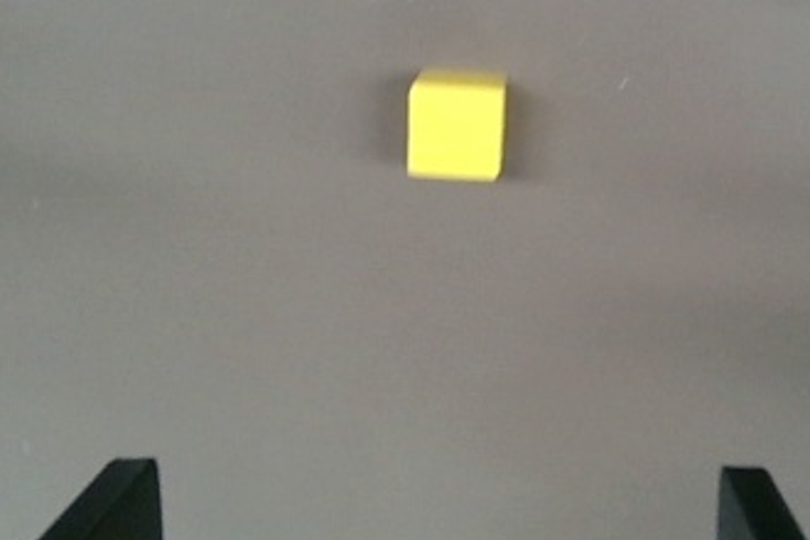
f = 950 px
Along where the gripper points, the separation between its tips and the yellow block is 34.2 cm.
